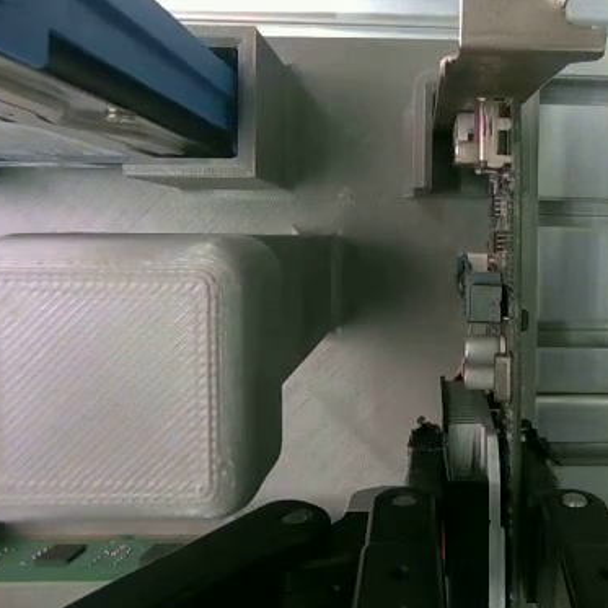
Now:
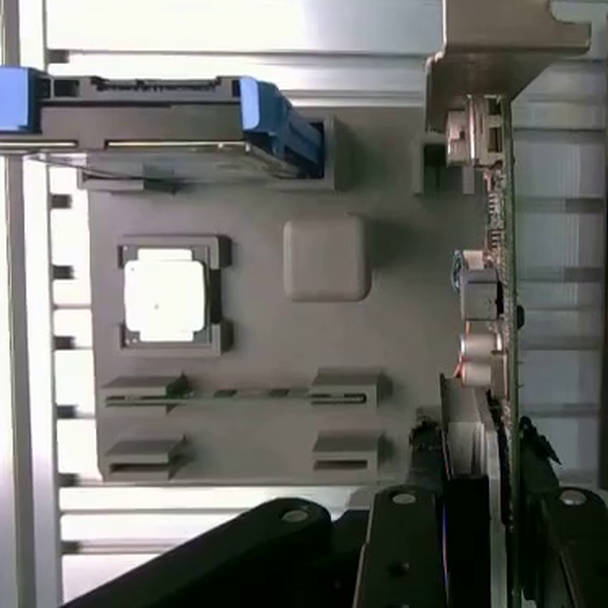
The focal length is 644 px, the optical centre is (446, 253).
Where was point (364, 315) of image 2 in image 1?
[324, 405]
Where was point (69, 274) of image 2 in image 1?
out of view
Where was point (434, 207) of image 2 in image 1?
[449, 217]
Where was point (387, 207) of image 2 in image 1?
[366, 216]
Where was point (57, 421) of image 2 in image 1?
out of view
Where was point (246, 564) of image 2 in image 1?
on the gripper
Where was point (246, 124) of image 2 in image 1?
out of view
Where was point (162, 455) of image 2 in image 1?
out of view
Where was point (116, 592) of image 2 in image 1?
on the gripper
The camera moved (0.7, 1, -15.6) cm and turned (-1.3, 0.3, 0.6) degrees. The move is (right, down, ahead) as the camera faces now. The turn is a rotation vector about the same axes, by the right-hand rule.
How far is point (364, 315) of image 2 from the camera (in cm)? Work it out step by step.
Same point in image 1: (324, 405)
Lens distortion: small
With the camera's turn undone = (324, 405) rotated by (1.3, -0.3, -0.6) degrees = (323, 391)
Disparity in y = 391 - 315 = 76 px
Pixels from centre = 391 - 253 = 138 px
Depth = (focal length * move down - pixels from centre * move ahead) / disparity = (644 * 1 - 138 * (-15.6)) / 76 = (644 - (-2152.8)) / 76 = 2796.8 / 76 = 36.8 cm
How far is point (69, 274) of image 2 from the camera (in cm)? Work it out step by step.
Same point in image 1: out of view, so can't triangulate
Depth ~ 36.2 cm
